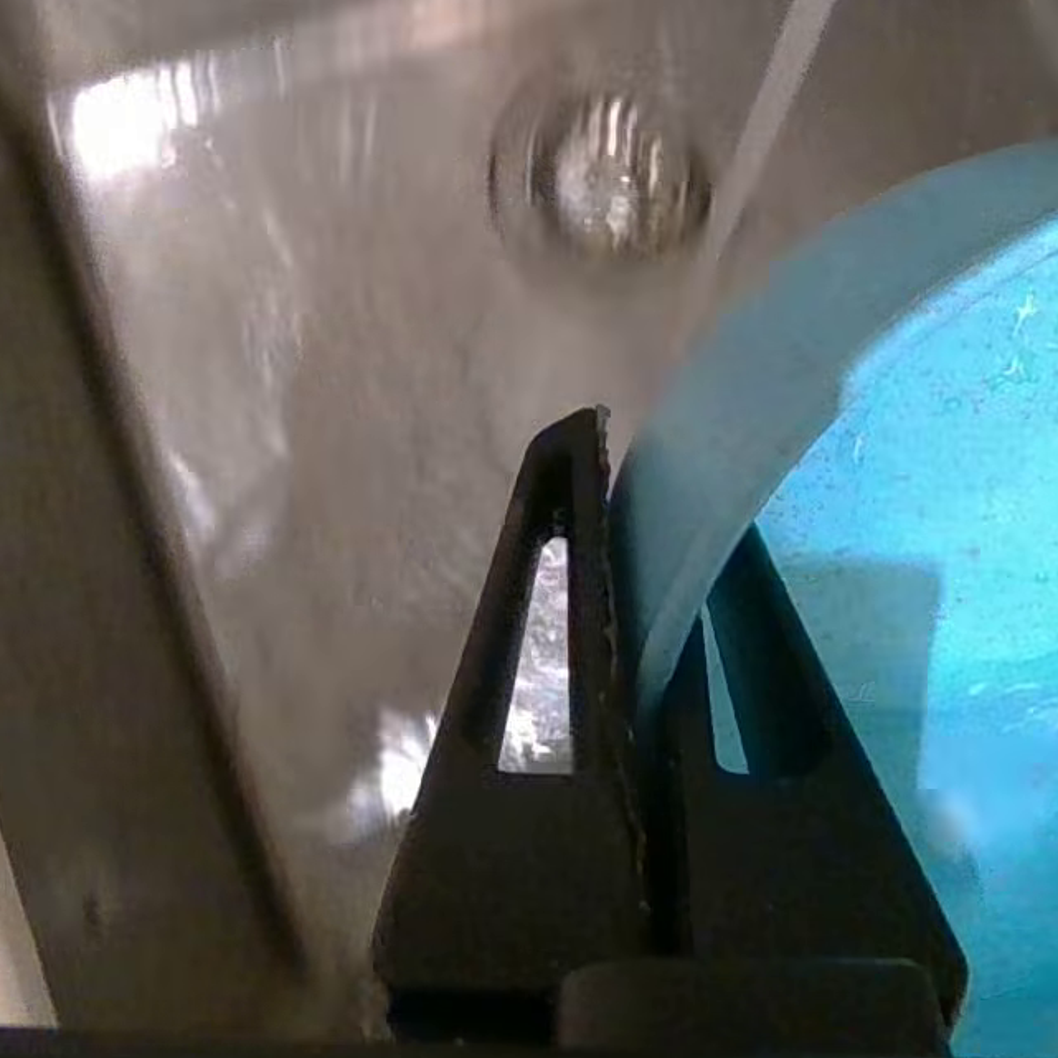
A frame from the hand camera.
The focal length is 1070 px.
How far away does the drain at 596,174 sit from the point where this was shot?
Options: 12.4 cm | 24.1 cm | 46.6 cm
46.6 cm

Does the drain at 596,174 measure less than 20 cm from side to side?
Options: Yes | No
Yes

